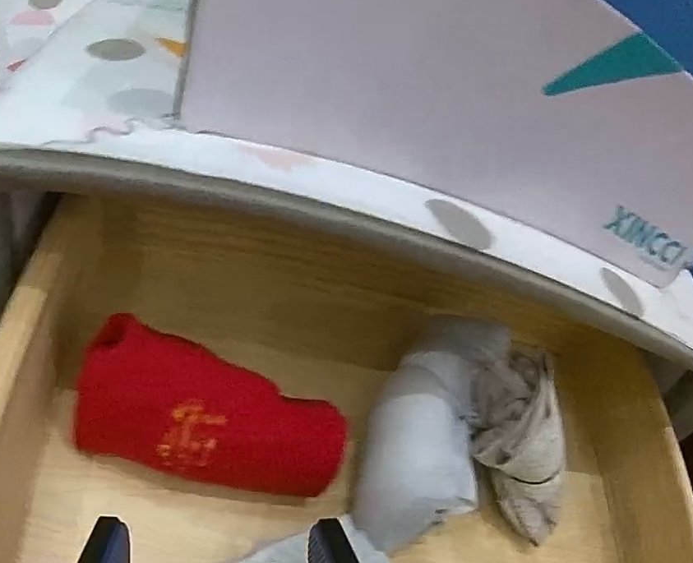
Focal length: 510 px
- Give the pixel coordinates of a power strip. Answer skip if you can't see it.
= skip
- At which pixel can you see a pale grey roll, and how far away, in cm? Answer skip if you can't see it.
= [414, 450], 22.8 centimetres
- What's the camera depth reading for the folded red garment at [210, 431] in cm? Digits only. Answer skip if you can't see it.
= 19.7
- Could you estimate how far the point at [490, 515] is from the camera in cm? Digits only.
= 27.4
